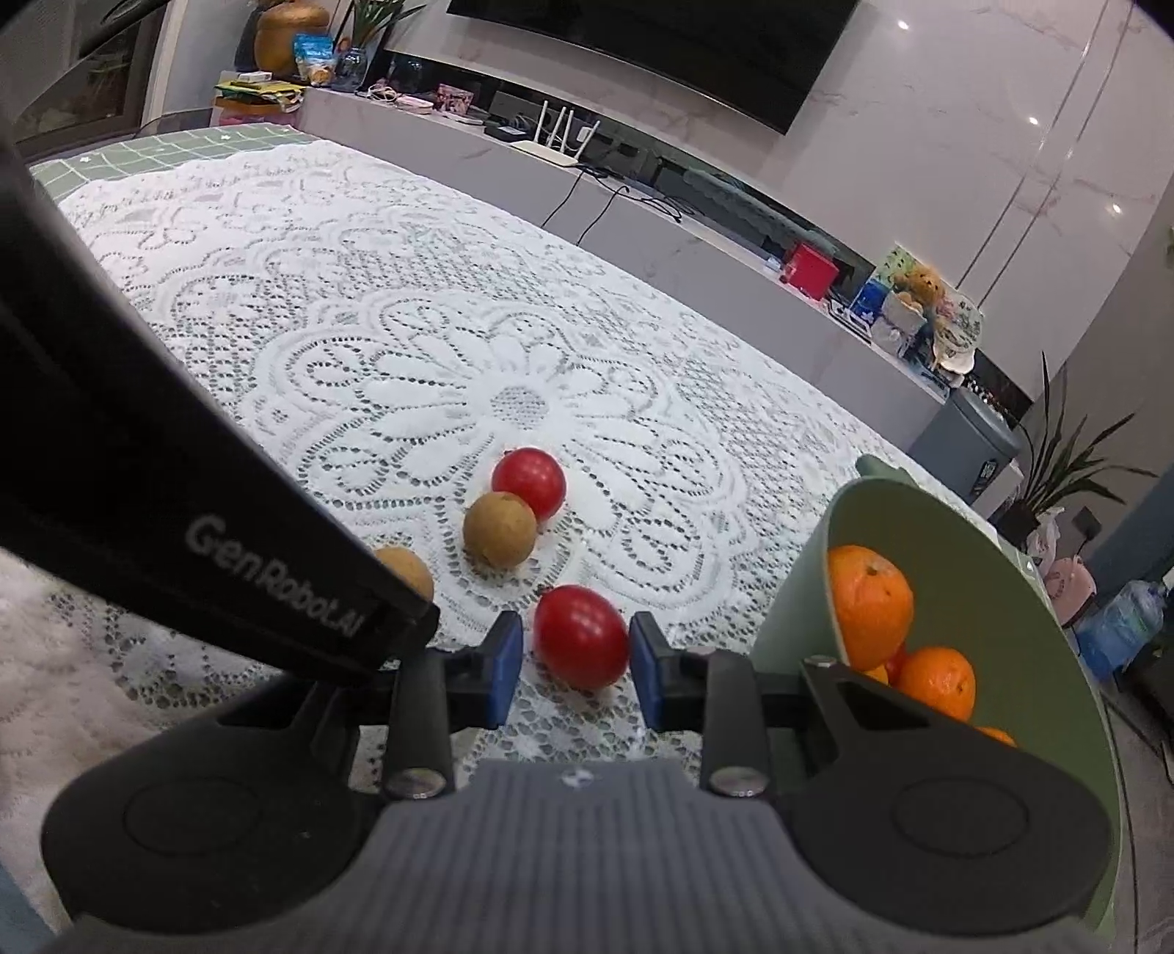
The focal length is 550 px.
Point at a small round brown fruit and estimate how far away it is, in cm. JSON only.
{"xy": [499, 521], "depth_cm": 18.3}
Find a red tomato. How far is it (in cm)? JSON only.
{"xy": [580, 634], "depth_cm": 14.4}
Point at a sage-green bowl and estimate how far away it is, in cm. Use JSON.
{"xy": [976, 604], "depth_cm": 20.9}
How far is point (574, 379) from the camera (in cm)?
31.6
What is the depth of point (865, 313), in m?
1.492
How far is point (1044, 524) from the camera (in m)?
1.408
